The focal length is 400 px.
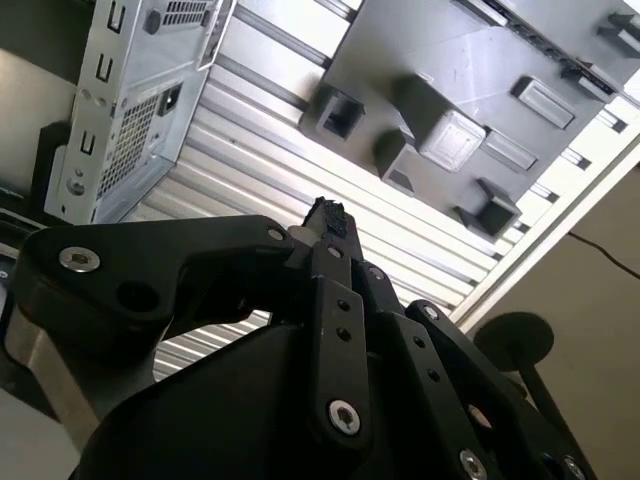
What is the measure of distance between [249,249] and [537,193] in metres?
0.369

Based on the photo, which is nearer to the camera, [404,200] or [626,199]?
[404,200]

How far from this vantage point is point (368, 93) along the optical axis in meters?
0.332

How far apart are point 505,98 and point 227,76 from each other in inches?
9.20

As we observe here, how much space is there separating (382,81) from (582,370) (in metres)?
1.861

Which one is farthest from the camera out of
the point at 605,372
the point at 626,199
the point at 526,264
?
the point at 605,372

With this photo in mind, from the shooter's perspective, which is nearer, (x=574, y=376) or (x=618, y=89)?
(x=618, y=89)

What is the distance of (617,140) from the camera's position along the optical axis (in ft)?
1.155

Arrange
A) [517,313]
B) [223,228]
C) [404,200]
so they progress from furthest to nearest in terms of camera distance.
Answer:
[517,313] → [404,200] → [223,228]

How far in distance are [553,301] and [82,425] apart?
1.714 meters

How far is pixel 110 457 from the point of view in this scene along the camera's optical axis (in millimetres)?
50

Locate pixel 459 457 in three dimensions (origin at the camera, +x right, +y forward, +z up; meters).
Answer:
(0.023, 0.064, -0.036)

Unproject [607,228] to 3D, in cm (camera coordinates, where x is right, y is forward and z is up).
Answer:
(97.3, 132.0, 3.6)

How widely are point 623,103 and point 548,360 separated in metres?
1.618

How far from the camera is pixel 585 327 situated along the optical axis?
5.097 ft

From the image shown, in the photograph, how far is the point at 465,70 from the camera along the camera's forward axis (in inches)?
12.54

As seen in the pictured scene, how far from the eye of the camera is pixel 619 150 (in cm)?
35.7

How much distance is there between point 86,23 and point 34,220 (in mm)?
147

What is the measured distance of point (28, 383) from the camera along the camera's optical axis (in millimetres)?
75

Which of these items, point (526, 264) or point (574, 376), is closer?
point (526, 264)

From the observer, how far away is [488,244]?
1.351 feet

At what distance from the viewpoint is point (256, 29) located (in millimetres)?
314

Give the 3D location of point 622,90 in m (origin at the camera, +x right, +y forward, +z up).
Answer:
(0.232, 0.299, 0.114)
